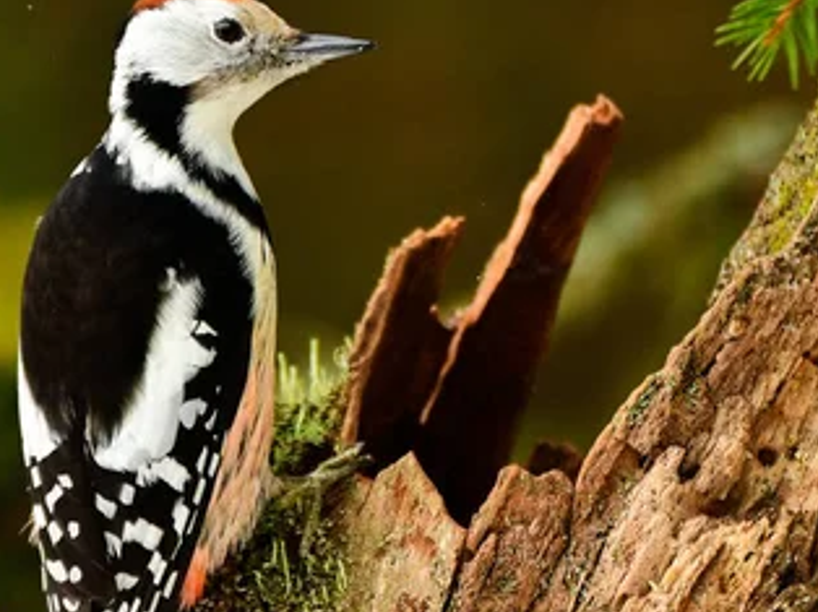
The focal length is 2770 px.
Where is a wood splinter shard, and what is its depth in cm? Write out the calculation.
Position in the image: (483, 337)
Edges: (389, 462), (603, 97)
Span in the image = √((603 - 389)² + (462 - 97)²) = 423 px
Actual span ≈ 9.6 cm
Depth = focal length × actual span / span in the image = 2770 × 9.6 / 423 = 62.9 cm
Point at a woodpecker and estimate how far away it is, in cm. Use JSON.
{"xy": [152, 386], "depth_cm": 58.5}
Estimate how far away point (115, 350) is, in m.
0.587
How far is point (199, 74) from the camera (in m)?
0.596
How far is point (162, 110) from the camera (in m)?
0.600
